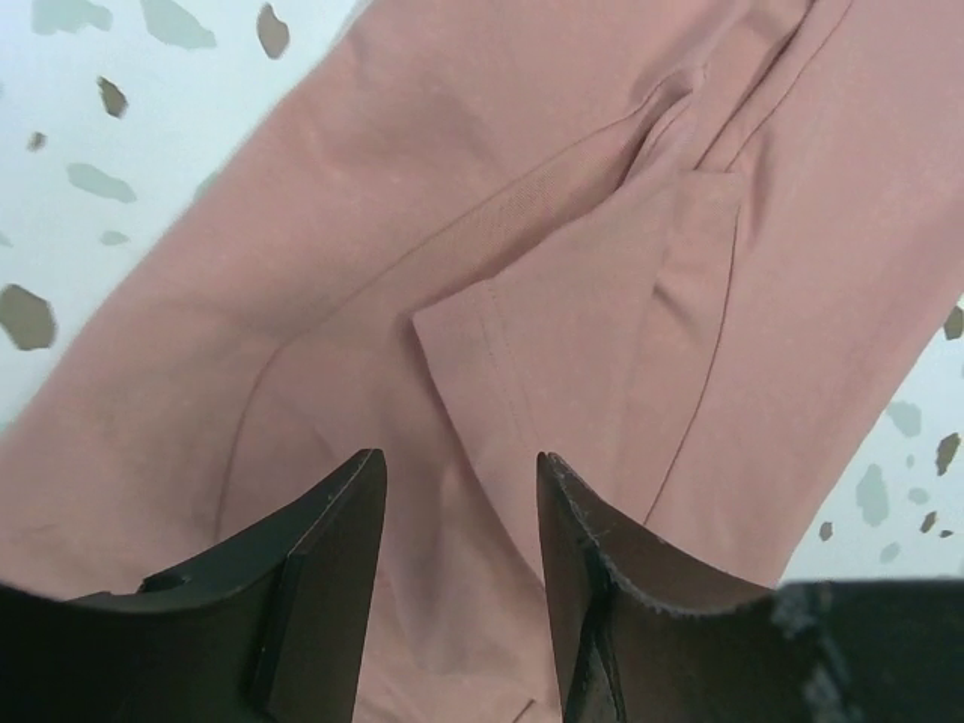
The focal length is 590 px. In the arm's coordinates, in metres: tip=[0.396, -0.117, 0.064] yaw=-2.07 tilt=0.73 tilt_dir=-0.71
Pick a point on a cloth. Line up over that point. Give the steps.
Cloth: at (643, 241)
Going straight down, the gripper lands at: (443, 429)
Offset right in the image ≈ 0.065 m
Offset up in the image ≈ 0.058 m
Image right, in the arm's axes = (cos(yaw), sin(yaw)) = (cos(-2.07), sin(-2.07)) = (-0.479, -0.878)
Image up, in the arm's axes = (-sin(yaw), cos(yaw)) = (0.878, -0.479)
Move = offset right × image right + offset up × image up = 0.065 × (-0.479, -0.878) + 0.058 × (0.878, -0.479) = (0.020, -0.085) m
Goal = tip + move = (0.396, -0.117) + (0.020, -0.085) = (0.416, -0.202) m
Distance to move = √(0.020² + (-0.085)²) = 0.087 m
Already lined up (within 0.02 m)? 0.087 ≥ 0.02, so no
